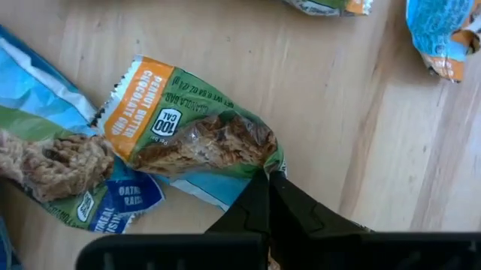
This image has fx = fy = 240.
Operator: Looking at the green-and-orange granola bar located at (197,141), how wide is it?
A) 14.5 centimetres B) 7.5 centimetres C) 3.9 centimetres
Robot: C)
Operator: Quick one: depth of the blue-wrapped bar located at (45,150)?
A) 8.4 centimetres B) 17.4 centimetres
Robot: A)
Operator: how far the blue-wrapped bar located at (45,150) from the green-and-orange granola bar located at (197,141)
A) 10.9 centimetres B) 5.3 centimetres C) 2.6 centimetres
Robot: B)
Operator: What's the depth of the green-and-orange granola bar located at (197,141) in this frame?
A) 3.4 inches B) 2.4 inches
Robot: A)
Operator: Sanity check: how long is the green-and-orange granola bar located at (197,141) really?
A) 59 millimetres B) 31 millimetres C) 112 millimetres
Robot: A)
